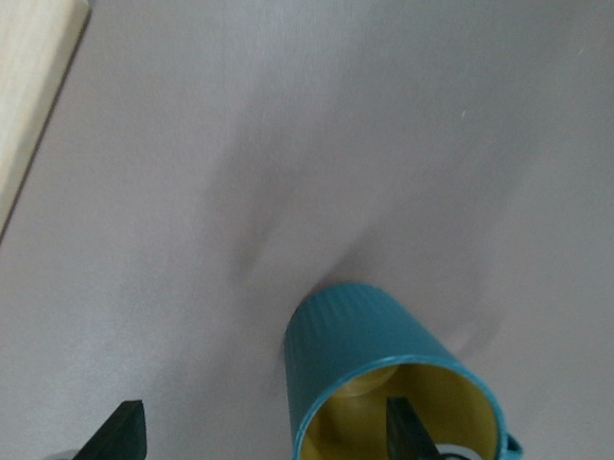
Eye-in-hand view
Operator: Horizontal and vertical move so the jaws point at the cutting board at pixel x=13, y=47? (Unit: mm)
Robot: Adjust 109 mm to the left and 147 mm up.
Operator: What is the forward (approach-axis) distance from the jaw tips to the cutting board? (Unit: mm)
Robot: That'd be 28 mm.
